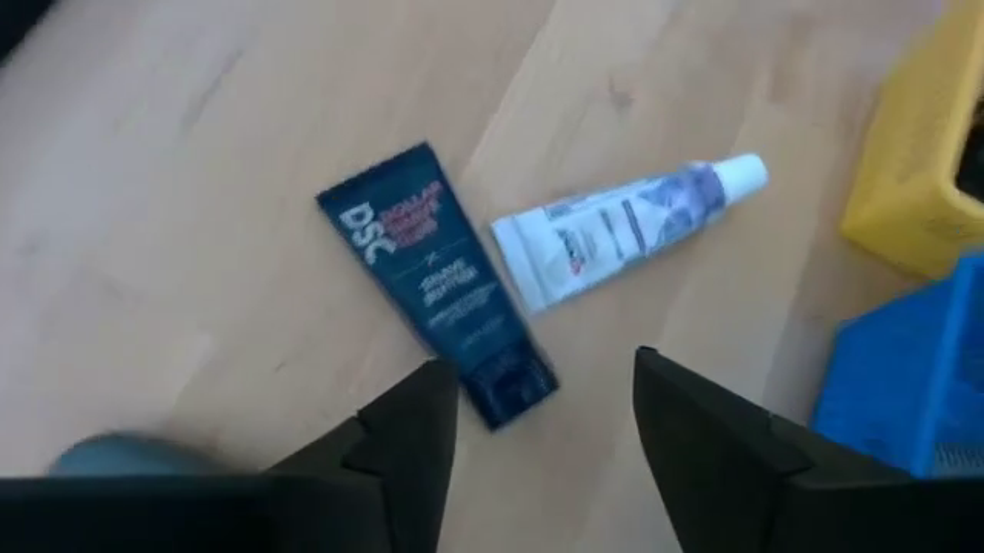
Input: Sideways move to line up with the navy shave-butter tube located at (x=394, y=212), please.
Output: Laterally, the navy shave-butter tube located at (x=394, y=212) lies away from the gripper tips by 4.5 centimetres to the left.
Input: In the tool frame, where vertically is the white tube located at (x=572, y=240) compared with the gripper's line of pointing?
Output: On the wrist cam picture, the white tube located at (x=572, y=240) is away from where the fingers aim, vertically, by 0.8 centimetres up.
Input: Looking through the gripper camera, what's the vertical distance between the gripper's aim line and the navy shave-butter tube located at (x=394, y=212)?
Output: In the gripper's frame, the navy shave-butter tube located at (x=394, y=212) sits relative to its pointing line, up or down, at 1.9 centimetres up.
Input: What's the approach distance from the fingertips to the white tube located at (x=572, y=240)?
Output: The white tube located at (x=572, y=240) lies ahead of the gripper tips, along the gripper axis, by 7.6 centimetres.
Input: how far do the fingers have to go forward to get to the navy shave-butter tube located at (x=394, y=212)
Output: The remaining forward travel before the fingers are even with the navy shave-butter tube located at (x=394, y=212) is 7.1 centimetres.
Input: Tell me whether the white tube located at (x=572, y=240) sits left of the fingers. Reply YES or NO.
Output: NO
